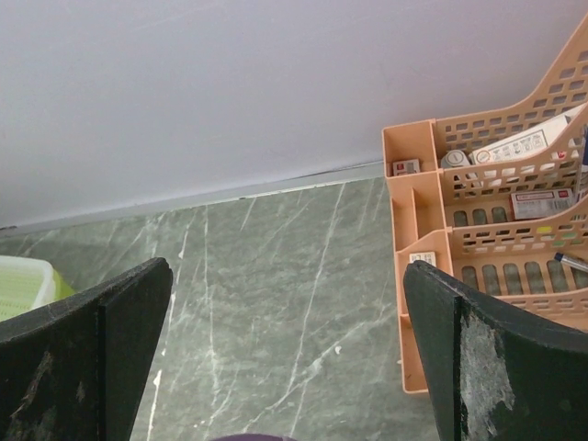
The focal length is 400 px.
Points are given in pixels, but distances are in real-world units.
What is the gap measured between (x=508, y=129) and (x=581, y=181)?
0.417 feet

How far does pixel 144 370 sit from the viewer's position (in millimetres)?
124

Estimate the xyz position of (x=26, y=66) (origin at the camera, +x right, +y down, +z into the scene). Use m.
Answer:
(-0.330, -0.189, 0.491)

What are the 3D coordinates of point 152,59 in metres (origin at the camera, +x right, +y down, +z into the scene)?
(-0.169, -0.192, 0.474)

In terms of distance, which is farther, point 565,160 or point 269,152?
point 269,152

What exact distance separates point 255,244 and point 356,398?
0.870ft

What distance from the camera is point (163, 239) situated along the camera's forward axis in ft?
2.26

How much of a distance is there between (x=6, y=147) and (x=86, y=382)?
0.69 meters

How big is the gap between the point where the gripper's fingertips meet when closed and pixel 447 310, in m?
0.06

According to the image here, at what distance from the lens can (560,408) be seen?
6.3 centimetres

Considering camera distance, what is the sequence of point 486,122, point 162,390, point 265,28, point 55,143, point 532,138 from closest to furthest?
1. point 265,28
2. point 532,138
3. point 486,122
4. point 162,390
5. point 55,143

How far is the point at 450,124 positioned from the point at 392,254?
0.612 feet

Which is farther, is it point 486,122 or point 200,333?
point 200,333

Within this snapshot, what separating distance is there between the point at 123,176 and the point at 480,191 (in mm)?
562

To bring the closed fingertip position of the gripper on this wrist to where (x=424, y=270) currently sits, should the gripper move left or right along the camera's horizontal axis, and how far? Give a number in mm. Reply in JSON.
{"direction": "right", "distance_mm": 45}

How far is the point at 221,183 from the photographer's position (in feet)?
2.27

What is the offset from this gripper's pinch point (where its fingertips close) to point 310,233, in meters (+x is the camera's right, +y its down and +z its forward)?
(0.027, 0.002, 0.447)

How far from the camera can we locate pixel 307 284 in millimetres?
559

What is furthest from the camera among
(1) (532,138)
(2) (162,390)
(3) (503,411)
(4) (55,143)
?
(4) (55,143)

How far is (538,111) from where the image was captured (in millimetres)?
484

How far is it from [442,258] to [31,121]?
0.59m

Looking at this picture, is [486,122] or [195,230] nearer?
[486,122]

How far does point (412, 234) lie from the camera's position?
514 millimetres

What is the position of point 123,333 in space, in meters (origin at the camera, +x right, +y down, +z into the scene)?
(-0.046, 0.031, 0.108)

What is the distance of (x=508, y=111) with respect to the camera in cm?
49.1

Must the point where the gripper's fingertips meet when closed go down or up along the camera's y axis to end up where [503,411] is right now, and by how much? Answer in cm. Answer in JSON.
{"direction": "down", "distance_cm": 2.1}

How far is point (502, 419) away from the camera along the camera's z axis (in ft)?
0.26
